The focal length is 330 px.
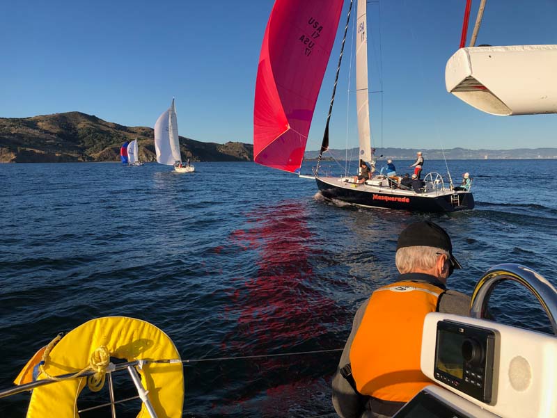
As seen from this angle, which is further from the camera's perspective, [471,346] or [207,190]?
[207,190]

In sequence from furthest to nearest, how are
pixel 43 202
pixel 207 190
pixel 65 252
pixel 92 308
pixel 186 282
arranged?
pixel 207 190 > pixel 43 202 > pixel 65 252 > pixel 186 282 > pixel 92 308

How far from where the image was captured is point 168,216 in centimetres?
1670

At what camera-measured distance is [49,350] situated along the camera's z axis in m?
2.50

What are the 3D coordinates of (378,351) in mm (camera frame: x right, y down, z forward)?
(516, 737, 1725)

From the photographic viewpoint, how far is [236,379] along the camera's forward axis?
4.44 metres

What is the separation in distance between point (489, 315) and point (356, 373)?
2.48ft

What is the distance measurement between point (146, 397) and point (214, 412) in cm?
176

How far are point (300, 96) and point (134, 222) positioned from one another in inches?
375

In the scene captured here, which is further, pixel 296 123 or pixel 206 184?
pixel 206 184

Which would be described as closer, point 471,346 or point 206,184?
point 471,346

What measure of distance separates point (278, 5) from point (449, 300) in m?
14.7

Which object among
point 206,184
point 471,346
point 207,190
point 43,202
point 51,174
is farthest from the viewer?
point 51,174

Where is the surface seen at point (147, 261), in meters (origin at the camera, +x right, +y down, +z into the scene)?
(-3.69, 1.49, 9.38)

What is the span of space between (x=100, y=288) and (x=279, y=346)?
4565 mm

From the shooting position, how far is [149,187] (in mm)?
32188

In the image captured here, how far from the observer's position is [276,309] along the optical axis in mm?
6453

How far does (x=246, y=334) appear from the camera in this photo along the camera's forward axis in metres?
5.51

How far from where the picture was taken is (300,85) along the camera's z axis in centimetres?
1545

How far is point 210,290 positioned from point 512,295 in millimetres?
6473

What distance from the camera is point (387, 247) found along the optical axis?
35.4ft

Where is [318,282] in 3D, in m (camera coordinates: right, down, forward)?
(0.93, 1.72, 7.80)

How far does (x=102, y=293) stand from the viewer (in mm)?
7184
